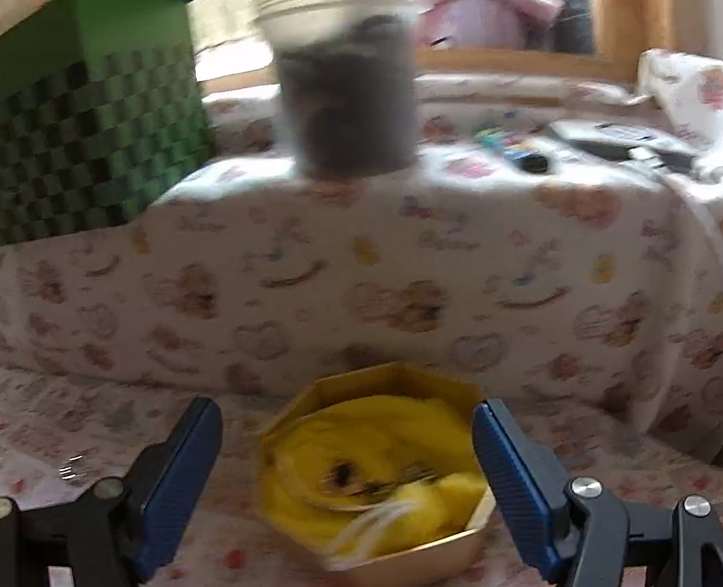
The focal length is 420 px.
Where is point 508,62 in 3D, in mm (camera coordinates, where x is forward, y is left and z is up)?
(288, -121, 188)

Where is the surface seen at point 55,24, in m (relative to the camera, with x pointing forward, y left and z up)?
(0.132, 0.149, 0.134)

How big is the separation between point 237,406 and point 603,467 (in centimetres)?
24.1

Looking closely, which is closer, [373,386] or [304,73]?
[304,73]

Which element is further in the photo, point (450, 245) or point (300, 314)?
point (300, 314)

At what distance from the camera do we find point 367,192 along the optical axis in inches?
7.85

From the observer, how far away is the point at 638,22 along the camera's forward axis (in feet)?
0.807

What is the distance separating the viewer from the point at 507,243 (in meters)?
0.197

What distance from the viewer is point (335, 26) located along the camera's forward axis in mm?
171

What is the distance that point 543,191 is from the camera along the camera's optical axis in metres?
0.186

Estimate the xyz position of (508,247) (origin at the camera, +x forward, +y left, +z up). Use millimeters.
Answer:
(198, -73, 23)

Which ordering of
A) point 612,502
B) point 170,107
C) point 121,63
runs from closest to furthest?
1. point 612,502
2. point 121,63
3. point 170,107

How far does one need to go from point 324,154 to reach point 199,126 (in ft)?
0.410

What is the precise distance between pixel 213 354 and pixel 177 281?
58 millimetres

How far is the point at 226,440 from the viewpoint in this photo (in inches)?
9.65

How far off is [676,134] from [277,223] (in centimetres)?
29.4

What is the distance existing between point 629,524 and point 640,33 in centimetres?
38.5

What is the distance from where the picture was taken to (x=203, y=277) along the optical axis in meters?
0.233

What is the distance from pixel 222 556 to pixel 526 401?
20.7 cm

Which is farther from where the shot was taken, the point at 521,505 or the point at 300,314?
the point at 300,314

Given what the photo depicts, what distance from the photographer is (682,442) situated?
0.259 meters

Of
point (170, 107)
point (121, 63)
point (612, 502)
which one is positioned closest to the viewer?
point (612, 502)

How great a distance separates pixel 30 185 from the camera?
0.183m
